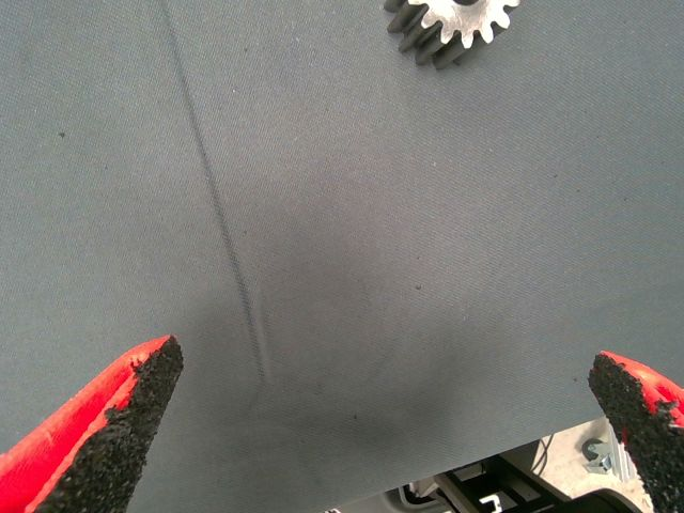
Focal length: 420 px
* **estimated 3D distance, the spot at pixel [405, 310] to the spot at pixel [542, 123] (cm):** 10
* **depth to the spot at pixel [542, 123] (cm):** 17
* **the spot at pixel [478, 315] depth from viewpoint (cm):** 18
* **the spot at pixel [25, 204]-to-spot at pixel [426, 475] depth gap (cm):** 4
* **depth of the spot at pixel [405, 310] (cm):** 17
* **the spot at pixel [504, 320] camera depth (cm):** 18
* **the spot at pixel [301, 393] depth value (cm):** 17
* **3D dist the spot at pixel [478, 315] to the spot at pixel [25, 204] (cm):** 17
